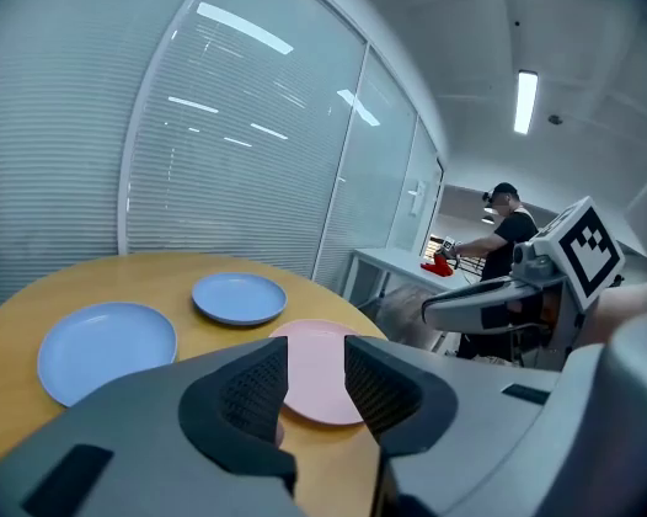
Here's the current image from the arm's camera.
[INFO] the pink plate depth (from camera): 11.0 inches
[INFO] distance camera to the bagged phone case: bagged phone case not found
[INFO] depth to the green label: not in view
